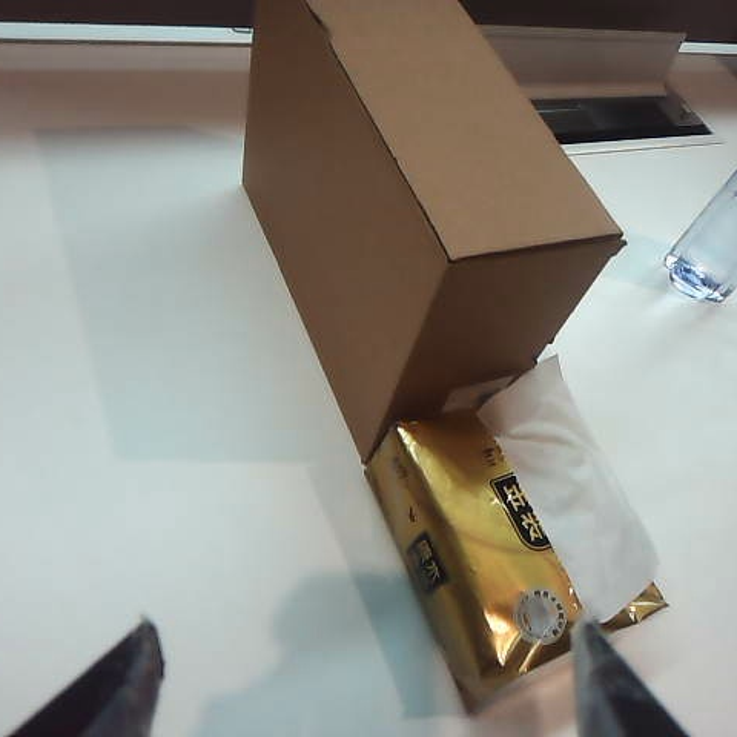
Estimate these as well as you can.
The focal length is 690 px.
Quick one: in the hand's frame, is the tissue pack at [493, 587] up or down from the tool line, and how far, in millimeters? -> Shift 164 millimeters down.
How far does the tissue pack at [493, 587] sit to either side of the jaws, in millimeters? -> Just about 35 millimeters right.
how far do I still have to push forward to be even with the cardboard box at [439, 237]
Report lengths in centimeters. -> About 19.8 centimeters along the axis.
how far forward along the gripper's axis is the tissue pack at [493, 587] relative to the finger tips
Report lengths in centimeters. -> Something like 16.8 centimeters.
